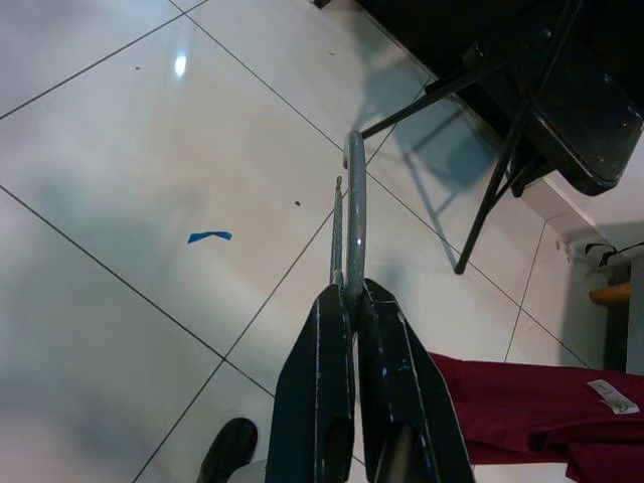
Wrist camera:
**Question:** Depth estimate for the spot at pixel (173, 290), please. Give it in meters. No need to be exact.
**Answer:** Approx. 0.74 m.

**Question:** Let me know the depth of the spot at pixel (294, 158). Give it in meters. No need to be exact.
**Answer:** Approx. 0.94 m.

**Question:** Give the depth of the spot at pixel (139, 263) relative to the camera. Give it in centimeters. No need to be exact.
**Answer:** Approx. 73 cm.

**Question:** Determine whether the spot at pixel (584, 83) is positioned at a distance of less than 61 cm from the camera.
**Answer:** No.

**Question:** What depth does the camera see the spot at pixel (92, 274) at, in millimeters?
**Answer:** Approx. 689 mm.

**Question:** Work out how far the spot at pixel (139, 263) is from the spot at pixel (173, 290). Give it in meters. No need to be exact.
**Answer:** Approx. 0.08 m.

